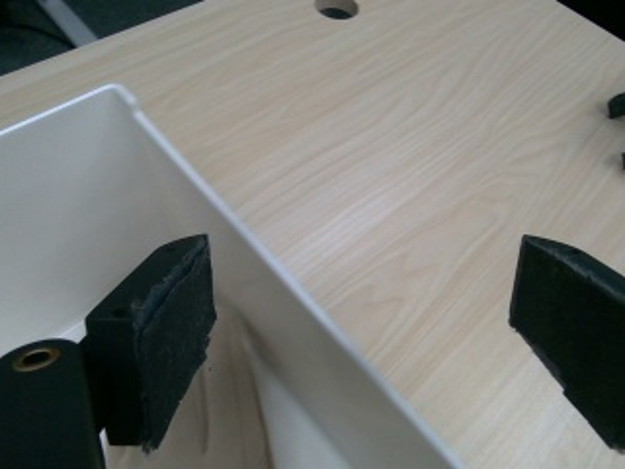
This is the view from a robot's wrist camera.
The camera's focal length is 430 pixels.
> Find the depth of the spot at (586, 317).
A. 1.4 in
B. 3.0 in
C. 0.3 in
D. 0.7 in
B
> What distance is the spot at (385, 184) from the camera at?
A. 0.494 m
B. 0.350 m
B
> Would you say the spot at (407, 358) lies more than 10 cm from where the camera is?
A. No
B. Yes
B
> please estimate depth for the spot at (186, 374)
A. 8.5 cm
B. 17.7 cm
A
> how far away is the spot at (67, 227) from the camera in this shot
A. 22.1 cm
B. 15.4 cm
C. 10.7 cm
A
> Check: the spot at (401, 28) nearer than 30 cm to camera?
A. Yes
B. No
B
